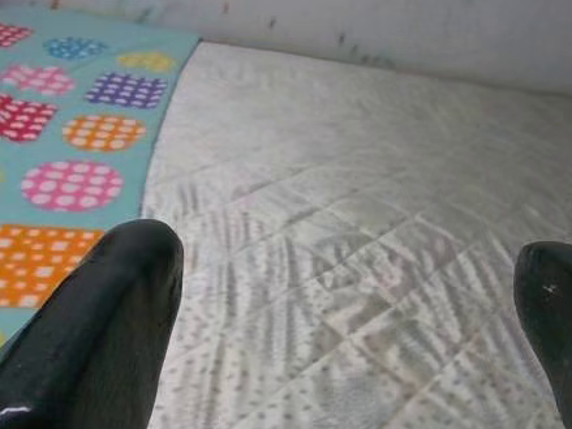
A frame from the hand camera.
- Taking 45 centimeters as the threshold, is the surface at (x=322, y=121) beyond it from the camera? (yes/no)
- yes
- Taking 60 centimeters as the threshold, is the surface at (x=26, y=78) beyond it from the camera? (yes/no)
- yes
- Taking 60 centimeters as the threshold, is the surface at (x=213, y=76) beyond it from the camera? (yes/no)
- yes
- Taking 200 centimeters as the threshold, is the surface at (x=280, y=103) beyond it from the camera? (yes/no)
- no
